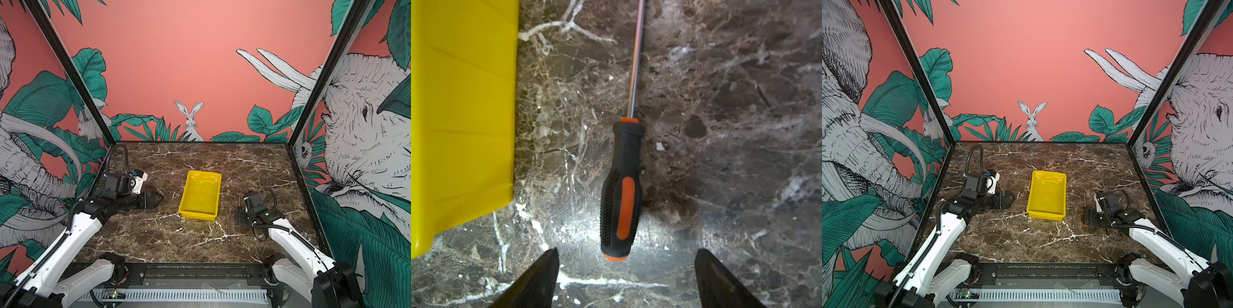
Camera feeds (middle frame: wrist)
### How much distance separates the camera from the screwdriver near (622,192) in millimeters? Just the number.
120

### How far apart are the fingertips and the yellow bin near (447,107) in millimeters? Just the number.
141

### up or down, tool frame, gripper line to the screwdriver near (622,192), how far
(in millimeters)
up by 13

